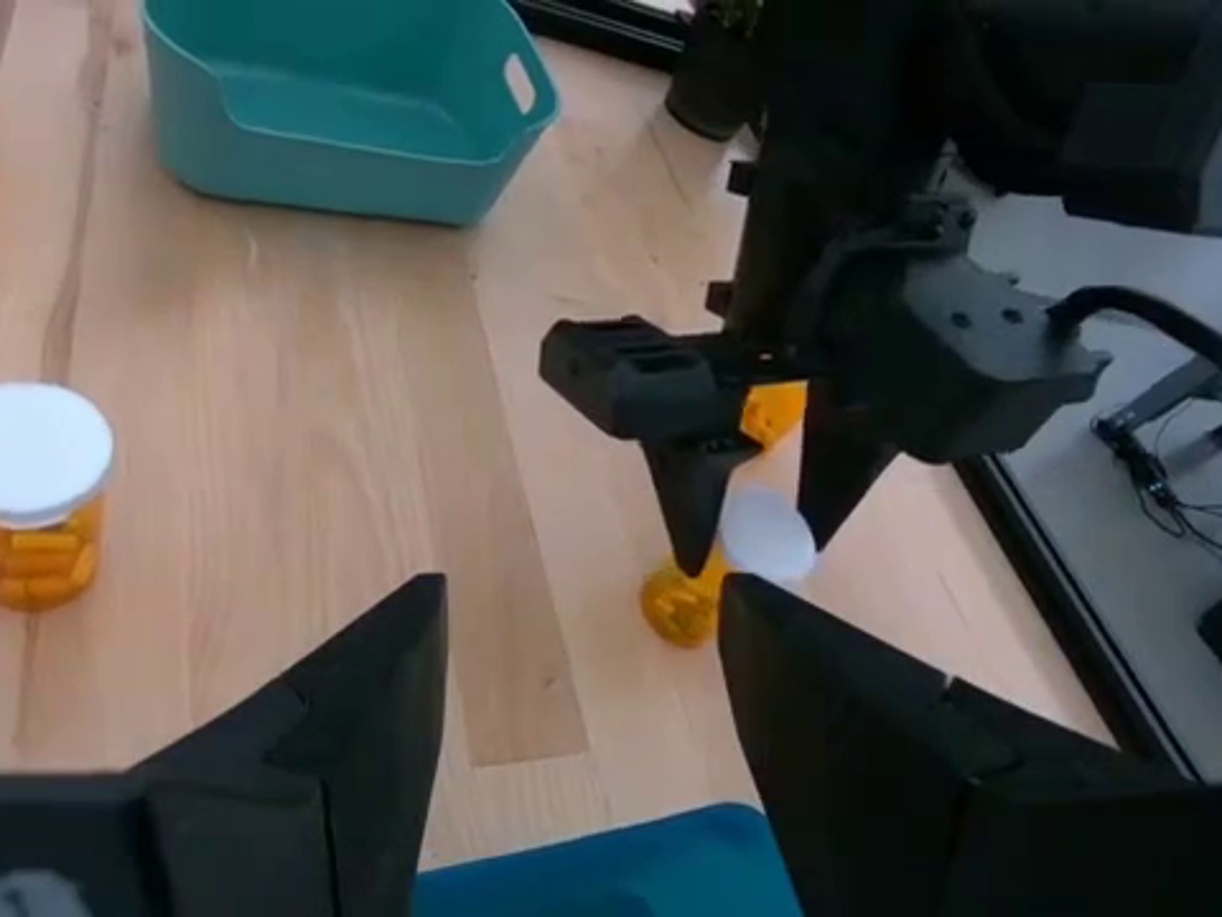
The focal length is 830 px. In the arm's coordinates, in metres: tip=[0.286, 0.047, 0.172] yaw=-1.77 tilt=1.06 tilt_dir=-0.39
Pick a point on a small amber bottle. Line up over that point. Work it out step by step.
Small amber bottle: pixel (21, 436)
Spot straight below the gripper: (335, 889)
Offset right in the picture: about -0.112 m
Offset up in the picture: about 0.093 m
Picture right, in the arm's axes = (cos(yaw), sin(yaw)) = (cos(-1.77), sin(-1.77)) = (-0.198, -0.980)
Picture up, in the arm's axes = (-sin(yaw), cos(yaw)) = (0.980, -0.198)
Move = offset right * picture right + offset up * picture up = -0.112 * (-0.198, -0.980) + 0.093 * (0.980, -0.198) = (0.113, 0.091) m
New position = tip + move = (0.286, 0.047) + (0.113, 0.091) = (0.399, 0.138) m
Distance to move = sqrt(0.113^2 + 0.091^2) = 0.145 m
Lined up before moving (within 0.02 m)? 0.145 >= 0.02, so no
